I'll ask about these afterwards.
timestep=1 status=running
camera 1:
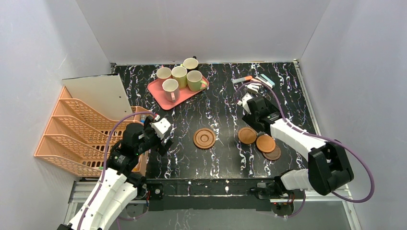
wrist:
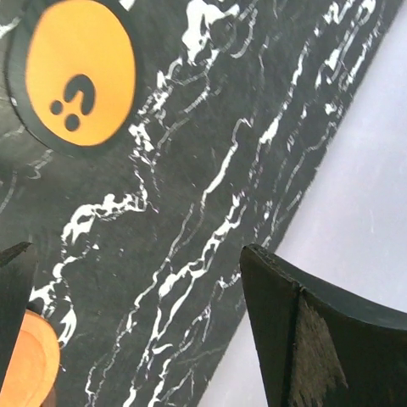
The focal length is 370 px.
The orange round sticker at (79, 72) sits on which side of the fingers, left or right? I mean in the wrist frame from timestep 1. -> left
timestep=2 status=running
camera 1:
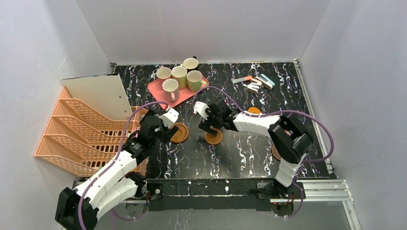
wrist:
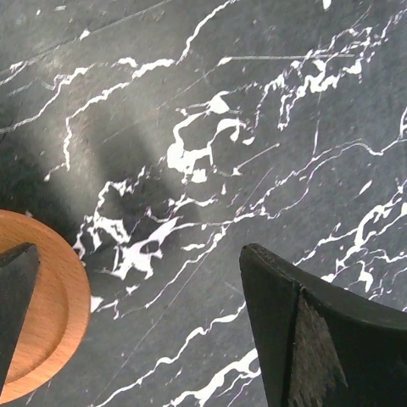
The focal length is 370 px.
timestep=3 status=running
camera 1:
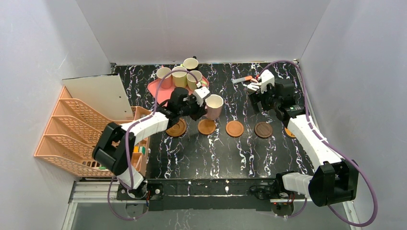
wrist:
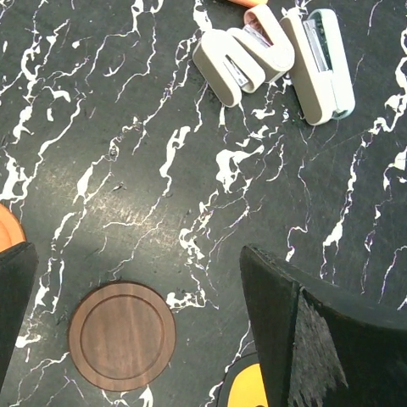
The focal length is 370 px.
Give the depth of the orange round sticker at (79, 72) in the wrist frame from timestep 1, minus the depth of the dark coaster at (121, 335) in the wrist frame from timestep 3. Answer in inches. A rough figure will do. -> -4
